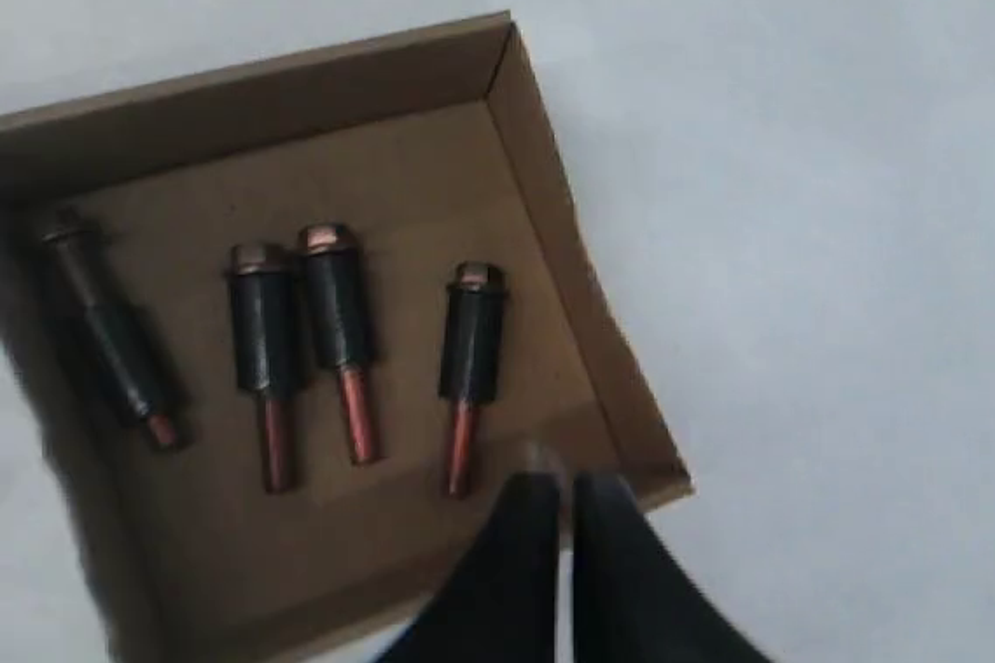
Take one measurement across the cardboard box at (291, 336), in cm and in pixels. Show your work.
Actual size ≈ 14.5 cm
Edge pixels: (44, 431), (575, 228)
Apparent size = √((575 − 44)² + (431 − 228)²) = 568 px
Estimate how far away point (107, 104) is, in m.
0.202
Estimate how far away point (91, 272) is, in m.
0.238
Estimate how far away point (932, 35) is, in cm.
34.8
